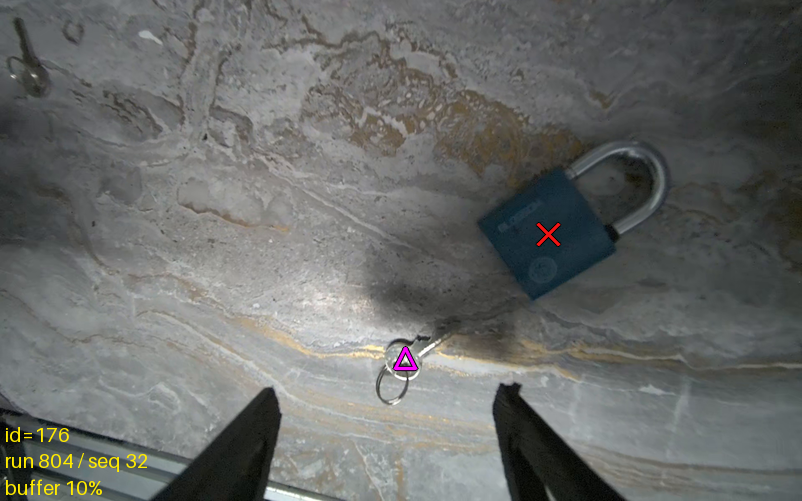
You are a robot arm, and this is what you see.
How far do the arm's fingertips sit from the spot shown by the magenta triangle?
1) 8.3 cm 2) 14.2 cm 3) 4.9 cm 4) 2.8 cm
3
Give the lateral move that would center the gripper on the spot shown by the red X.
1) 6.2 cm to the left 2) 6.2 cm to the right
2
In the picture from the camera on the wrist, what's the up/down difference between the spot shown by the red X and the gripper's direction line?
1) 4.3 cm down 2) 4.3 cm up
2
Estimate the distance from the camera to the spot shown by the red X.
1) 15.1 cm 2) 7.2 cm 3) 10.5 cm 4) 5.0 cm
3
